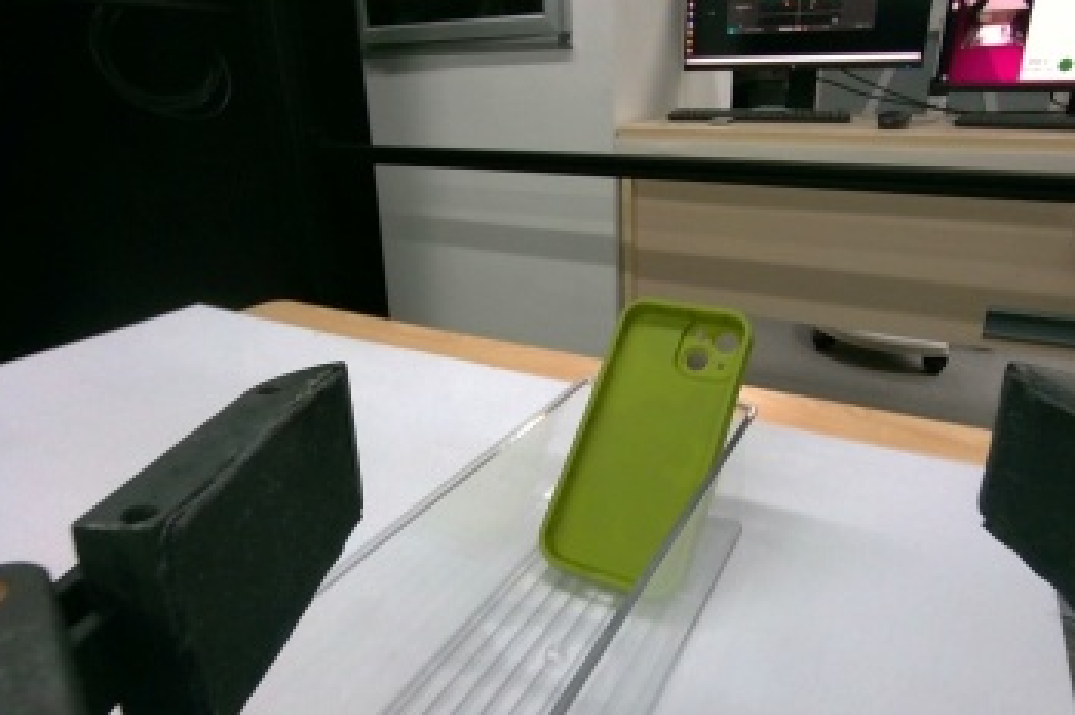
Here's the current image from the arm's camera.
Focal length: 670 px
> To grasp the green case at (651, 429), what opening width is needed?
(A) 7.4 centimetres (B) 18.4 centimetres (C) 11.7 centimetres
A
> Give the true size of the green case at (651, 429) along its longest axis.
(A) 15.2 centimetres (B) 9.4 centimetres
A
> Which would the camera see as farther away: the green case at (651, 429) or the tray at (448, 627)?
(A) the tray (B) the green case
B
